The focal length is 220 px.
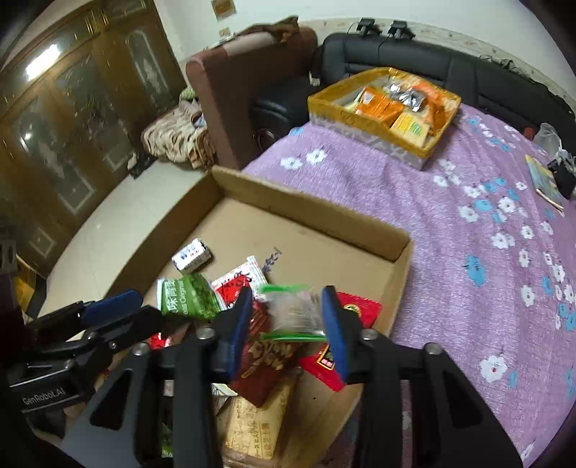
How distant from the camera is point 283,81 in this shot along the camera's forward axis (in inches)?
45.52

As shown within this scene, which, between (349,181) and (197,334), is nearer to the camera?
(197,334)

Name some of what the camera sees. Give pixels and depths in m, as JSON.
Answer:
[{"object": "box", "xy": [306, 209], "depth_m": 0.185}, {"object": "purple flowered tablecloth", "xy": [450, 252], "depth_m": 0.159}]

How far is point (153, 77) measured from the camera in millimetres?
1923

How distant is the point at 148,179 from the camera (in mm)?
1996

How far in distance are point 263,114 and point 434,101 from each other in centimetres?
103.0

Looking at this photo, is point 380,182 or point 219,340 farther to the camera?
point 380,182

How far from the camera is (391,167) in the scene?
22.9 cm

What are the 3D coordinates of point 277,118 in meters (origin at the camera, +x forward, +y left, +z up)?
(1.041, 0.046, 0.617)

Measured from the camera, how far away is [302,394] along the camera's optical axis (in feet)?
0.40

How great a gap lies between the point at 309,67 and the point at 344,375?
5.638 feet

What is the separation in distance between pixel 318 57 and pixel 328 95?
1.27m

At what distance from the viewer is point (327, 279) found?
17.1 centimetres

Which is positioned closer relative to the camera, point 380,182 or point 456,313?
point 456,313

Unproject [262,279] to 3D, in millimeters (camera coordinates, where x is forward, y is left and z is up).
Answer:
(163, 18, -32)

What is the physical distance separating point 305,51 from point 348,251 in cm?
158.2

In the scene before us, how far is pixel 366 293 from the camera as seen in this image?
15.9cm

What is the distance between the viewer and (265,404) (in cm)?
11.3
